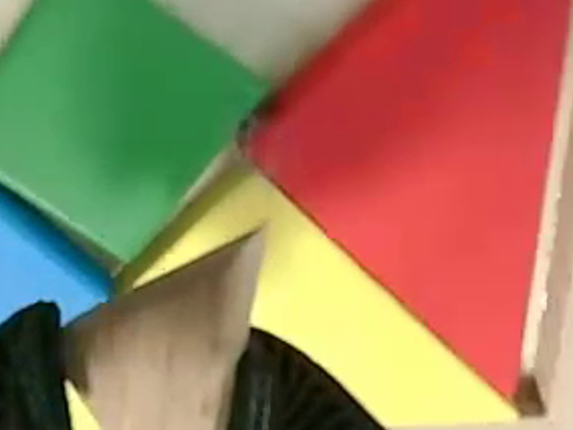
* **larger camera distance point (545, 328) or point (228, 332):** point (545, 328)
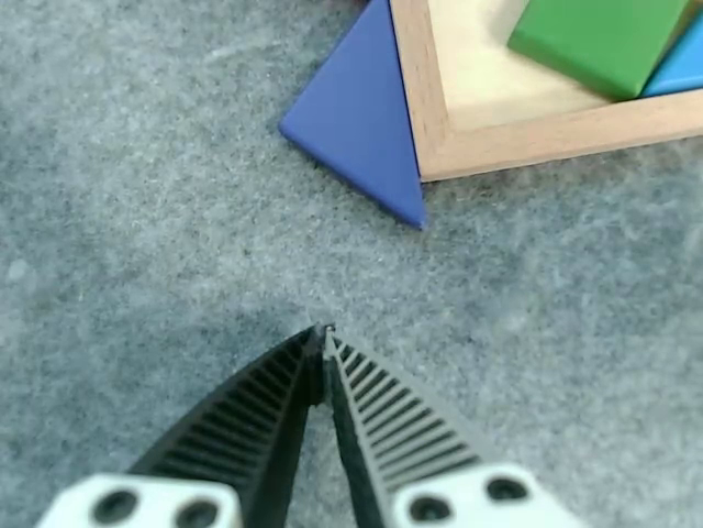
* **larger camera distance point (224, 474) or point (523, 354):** point (523, 354)
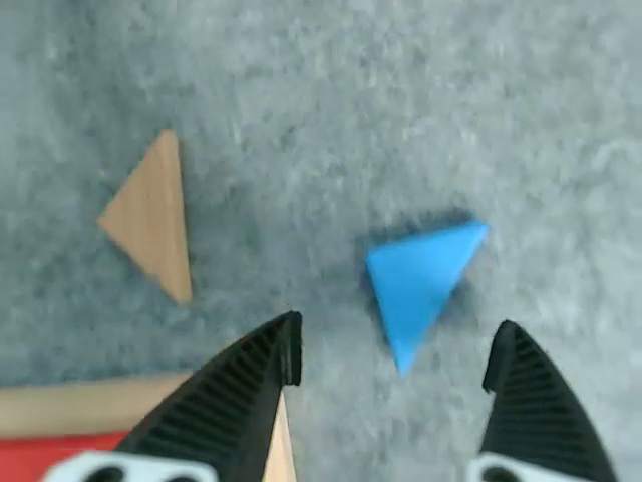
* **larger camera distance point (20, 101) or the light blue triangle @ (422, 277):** point (20, 101)
